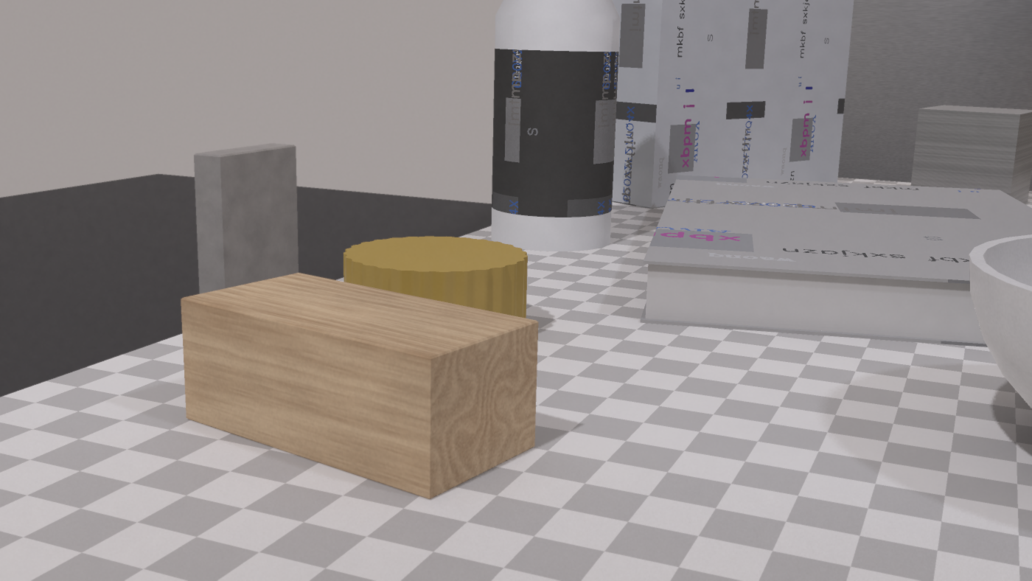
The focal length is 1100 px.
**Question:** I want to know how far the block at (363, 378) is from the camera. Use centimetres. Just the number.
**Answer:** 22.7

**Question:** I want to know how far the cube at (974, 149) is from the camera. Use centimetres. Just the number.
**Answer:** 62.9

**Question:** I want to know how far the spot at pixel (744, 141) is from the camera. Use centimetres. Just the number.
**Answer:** 64.9

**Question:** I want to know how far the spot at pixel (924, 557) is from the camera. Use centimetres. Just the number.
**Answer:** 20.2

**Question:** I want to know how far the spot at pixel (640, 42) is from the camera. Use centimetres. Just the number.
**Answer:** 59.5

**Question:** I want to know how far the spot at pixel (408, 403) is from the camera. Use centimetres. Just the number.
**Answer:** 22.0

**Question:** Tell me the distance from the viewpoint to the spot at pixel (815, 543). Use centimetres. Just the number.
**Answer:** 20.7

